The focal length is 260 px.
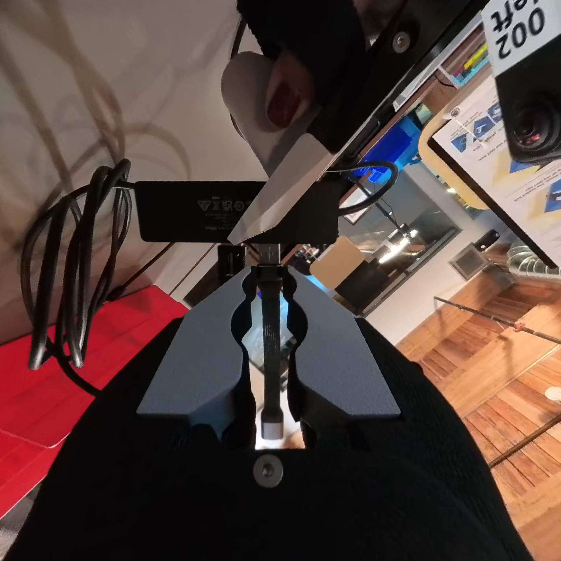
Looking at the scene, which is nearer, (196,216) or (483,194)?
(196,216)

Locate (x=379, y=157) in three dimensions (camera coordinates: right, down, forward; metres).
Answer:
(0.656, -0.814, 1.809)

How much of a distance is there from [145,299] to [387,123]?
6.115 feet

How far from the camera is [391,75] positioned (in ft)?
0.299

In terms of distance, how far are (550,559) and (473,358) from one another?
1548mm

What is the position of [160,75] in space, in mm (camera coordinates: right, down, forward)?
(-74, -123, 159)

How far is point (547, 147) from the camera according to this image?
12.8cm

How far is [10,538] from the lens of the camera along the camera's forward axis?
108.2cm

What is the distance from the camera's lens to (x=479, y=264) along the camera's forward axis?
386.1 centimetres

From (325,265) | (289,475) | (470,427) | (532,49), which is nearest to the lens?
(289,475)

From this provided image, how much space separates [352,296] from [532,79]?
165.5 centimetres

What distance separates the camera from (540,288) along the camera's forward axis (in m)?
3.394

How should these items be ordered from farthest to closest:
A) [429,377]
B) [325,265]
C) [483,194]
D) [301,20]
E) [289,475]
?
[429,377] > [325,265] > [483,194] > [301,20] > [289,475]

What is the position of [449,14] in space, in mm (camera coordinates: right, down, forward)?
(50, -79, 84)

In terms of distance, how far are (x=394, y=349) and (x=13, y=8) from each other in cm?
17.6

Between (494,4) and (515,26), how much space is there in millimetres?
16

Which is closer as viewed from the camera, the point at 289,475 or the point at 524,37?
the point at 289,475

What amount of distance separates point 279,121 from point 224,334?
89mm

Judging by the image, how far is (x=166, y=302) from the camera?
418 mm

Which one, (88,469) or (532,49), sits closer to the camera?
(88,469)

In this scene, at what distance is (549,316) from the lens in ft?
8.771

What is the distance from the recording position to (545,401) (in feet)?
7.859

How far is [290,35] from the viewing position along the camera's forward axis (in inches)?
3.69
